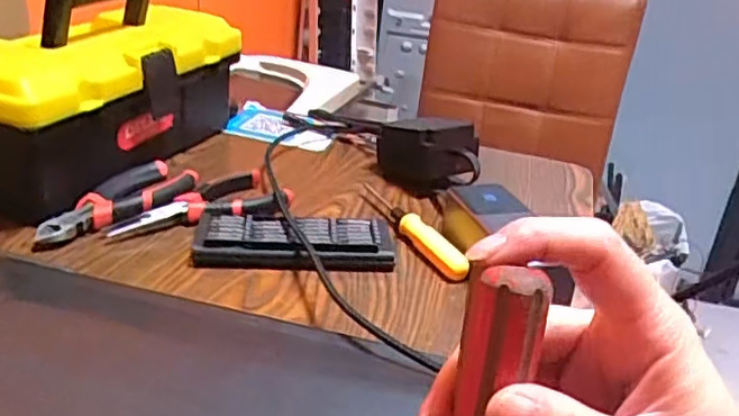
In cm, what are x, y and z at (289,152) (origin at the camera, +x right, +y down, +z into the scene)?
(-8.2, -5.7, 71.1)

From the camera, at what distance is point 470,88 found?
133.7 centimetres

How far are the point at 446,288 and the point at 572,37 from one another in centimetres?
83.0

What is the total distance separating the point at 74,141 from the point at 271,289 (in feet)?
0.663

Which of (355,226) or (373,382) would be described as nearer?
(373,382)

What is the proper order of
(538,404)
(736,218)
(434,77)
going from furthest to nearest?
(736,218) → (434,77) → (538,404)

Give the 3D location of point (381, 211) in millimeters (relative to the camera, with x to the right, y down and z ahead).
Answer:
(11, 4, 625)

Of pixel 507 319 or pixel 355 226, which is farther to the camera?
pixel 355 226

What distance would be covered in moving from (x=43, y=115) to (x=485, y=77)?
935 mm

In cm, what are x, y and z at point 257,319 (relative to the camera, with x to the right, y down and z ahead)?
(-7.2, 7.2, 45.1)

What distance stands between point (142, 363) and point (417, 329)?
0.618 feet

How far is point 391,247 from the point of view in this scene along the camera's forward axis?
56.0 cm

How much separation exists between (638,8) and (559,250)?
1.130m

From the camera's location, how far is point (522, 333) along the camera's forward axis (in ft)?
0.642

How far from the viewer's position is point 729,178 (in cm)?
227.0

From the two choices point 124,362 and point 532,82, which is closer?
point 124,362

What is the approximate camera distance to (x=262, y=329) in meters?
0.440

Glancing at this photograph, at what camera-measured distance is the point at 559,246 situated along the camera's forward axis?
0.203 metres

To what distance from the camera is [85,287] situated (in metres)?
0.453

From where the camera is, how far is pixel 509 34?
1266 millimetres

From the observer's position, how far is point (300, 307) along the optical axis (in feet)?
1.597

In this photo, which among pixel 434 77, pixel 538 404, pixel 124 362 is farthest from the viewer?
pixel 434 77

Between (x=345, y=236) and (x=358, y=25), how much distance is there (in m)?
1.086
